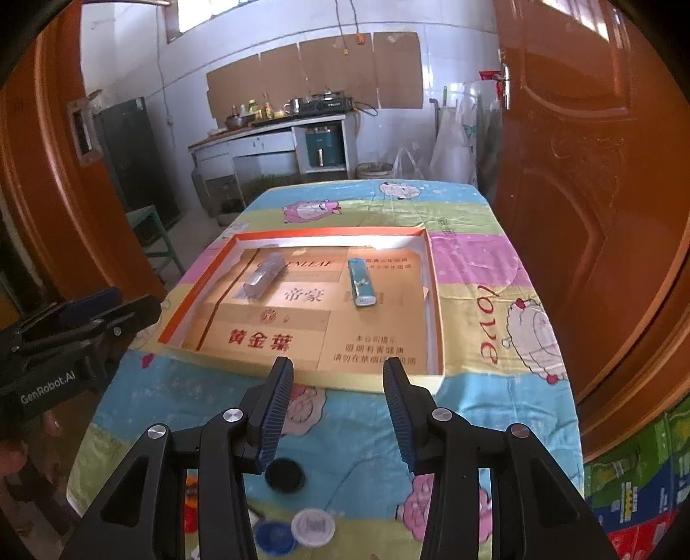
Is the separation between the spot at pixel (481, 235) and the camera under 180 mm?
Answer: no
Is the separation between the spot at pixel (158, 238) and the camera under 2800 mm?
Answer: yes
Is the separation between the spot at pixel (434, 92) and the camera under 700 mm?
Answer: no
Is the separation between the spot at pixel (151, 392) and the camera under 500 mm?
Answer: yes
